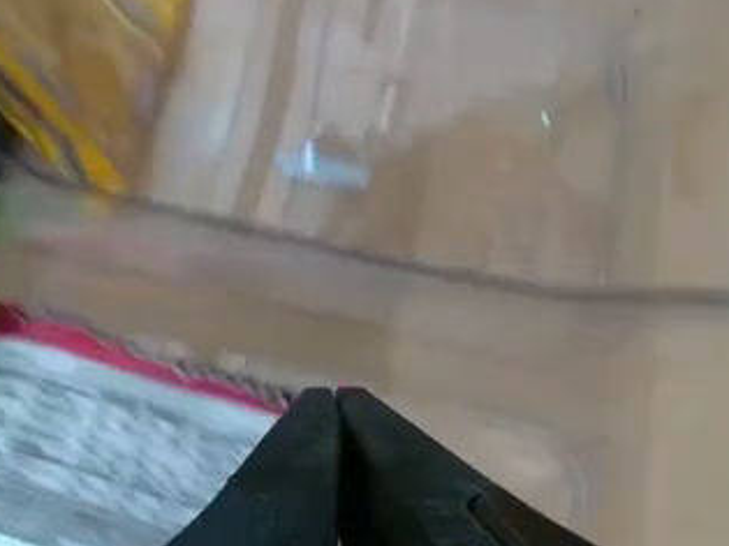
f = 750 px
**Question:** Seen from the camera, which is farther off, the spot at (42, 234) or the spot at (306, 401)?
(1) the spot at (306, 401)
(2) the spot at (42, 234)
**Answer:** 2

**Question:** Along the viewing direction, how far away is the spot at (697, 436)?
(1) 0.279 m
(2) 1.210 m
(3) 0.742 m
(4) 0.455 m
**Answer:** 1

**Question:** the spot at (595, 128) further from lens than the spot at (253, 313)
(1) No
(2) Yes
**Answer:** 2

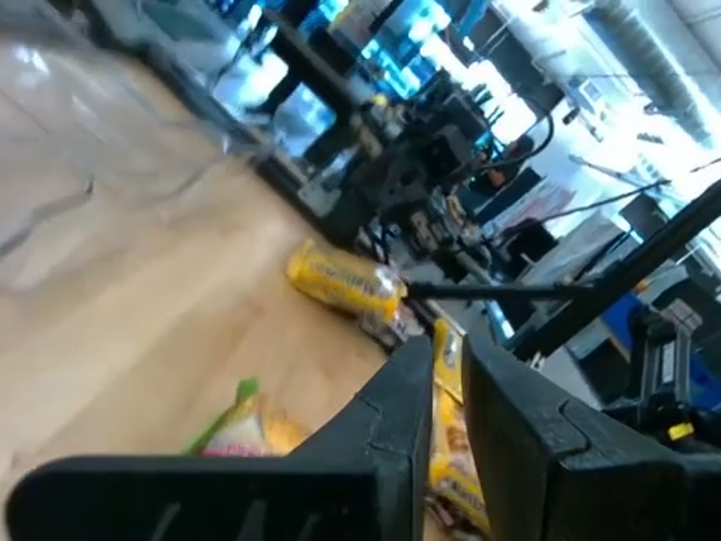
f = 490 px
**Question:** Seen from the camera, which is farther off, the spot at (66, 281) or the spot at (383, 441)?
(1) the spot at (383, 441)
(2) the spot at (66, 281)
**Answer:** 2

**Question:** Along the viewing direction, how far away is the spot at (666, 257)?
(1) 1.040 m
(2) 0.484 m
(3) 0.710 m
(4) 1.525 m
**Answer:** 3

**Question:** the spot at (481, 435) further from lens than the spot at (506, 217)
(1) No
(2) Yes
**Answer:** 1

